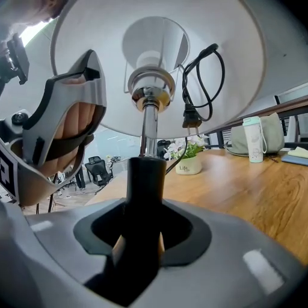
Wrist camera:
farther from camera: the spot at column 90, row 89 than the spot at column 195, row 185?
Answer: no
Does the spot at column 198, row 180 lie beyond 20 inches of the camera?
Answer: no
How far is the spot at column 218, row 153 from me, looking through this camera?
Answer: 25.6 inches
Which sits in front relative to the camera, the spot at column 71, row 144 or the spot at column 123, row 185?
Answer: the spot at column 71, row 144
Tell me the distance from the camera to the spot at column 185, row 186.
Answer: 12.1 inches
Find the distance between the spot at column 198, row 180 and the spot at column 218, row 153.
Answer: 18.8 inches
How far from the spot at column 195, row 185 is the spot at column 123, row 185?
Answer: 13.4 inches
